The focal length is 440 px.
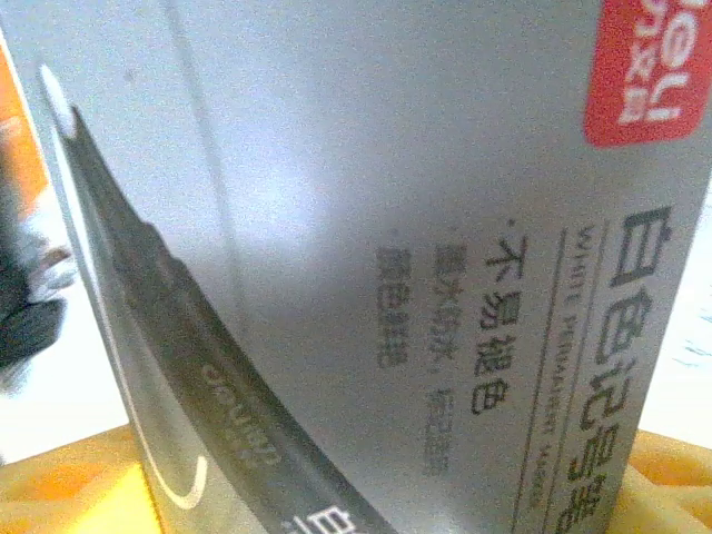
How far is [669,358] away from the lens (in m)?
0.15

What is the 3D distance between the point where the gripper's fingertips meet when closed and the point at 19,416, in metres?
0.28

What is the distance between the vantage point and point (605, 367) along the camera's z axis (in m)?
0.05

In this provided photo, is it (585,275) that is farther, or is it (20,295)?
(20,295)

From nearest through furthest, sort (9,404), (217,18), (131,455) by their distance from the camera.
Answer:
(217,18), (131,455), (9,404)

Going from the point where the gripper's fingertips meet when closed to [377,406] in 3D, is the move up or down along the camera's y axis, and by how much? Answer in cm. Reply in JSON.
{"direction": "up", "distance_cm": 2.0}

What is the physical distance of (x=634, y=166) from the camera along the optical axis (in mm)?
44

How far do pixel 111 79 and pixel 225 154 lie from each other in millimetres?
12

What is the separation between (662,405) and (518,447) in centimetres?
14.0

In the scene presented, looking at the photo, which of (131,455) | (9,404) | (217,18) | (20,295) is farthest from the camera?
(9,404)

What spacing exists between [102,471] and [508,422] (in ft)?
0.20

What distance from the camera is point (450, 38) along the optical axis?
37mm

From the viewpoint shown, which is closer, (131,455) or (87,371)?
(131,455)

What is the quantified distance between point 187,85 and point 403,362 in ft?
0.11

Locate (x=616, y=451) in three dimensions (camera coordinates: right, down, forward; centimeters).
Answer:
(3.5, 2.5, 5.9)

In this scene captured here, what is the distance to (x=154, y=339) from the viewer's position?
0.160 feet

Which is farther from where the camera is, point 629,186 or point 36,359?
point 36,359

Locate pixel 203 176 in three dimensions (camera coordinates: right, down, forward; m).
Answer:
(-0.014, -0.008, 0.040)

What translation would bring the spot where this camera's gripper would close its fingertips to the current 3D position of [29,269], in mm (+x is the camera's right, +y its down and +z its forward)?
(-183, -34, 143)

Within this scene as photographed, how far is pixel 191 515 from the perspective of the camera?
0.202 feet

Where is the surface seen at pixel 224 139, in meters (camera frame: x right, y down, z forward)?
(-0.012, -0.011, 0.039)

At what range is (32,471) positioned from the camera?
6.8 cm

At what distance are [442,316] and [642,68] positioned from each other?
0.03 metres

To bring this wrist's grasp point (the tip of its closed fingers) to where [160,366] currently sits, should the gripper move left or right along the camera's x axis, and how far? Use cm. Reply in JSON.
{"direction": "left", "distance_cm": 2.4}

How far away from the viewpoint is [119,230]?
0.04 m

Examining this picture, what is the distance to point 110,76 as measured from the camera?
38 millimetres

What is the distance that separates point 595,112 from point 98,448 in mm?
88
